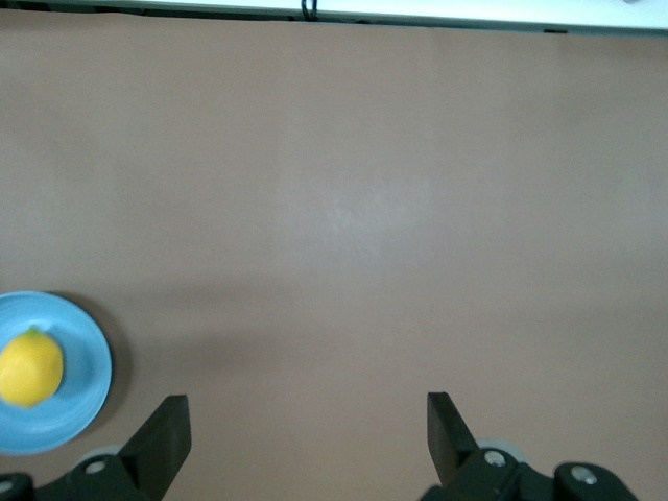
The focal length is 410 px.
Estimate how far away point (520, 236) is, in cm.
59.0
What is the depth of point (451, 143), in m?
0.578
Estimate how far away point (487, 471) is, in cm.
9.9
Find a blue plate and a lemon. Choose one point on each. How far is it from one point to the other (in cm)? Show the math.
Blue plate: at (89, 391), depth ≈ 51.3 cm
Lemon: at (30, 367), depth ≈ 46.0 cm
Offset across the image ≈ 5.8 cm
Depth offset = 51.3 - 46.0 = 5.3 cm
Distance = sqrt(offset across the image^2 + depth offset^2) = sqrt(5.8^2 + 5.3^2) = 7.9 cm
